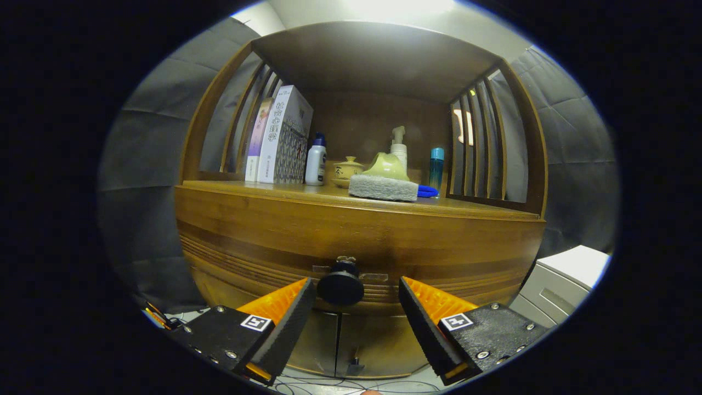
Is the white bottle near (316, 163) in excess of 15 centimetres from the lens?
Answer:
yes
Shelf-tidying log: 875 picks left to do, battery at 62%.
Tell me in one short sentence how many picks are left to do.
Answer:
There are 875 picks left to do.
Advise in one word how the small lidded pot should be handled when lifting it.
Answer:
Gently
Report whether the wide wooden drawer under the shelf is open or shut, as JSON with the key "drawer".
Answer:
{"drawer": "shut"}
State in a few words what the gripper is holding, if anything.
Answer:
Nothing, it is empty
